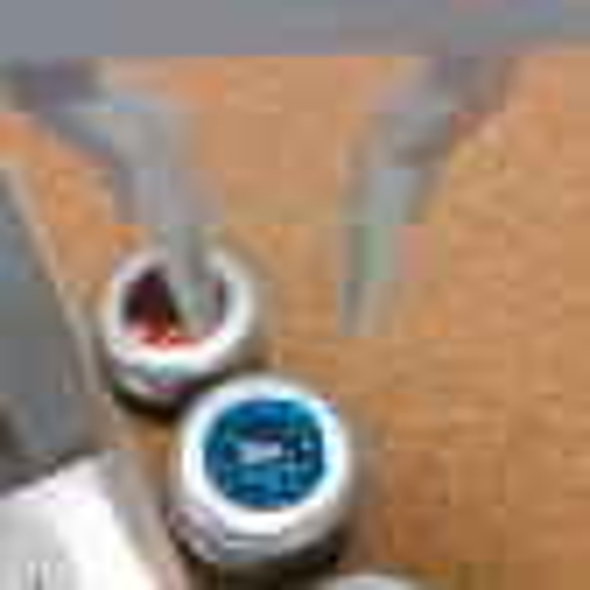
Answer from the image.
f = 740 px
Pick the nearer of the surface at column 221, row 193 and the surface at column 410, row 460.
Answer: The surface at column 410, row 460.
In this picture, how far from the camera is the blue light near column 263, row 453?
Answer: Around 0.253 m.
Range to the reddish dome near column 172, row 326?
Answer: Around 0.287 m.
Please tell me the depth of the surface at column 502, row 249 as seen from the camera.
Answer: Around 0.369 m.
Of the surface at column 214, row 509 and the surface at column 368, row 453, which one is farther from the camera?
Answer: The surface at column 368, row 453.
Let me know the depth of the surface at column 523, row 249.
Answer: Around 0.370 m.
